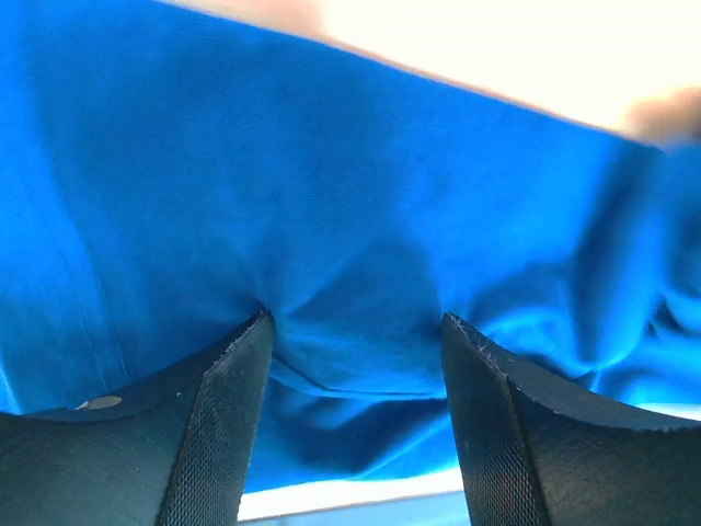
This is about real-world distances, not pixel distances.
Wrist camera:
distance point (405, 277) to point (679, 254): 110 millimetres
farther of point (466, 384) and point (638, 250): Point (638, 250)
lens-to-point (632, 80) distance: 132 millimetres
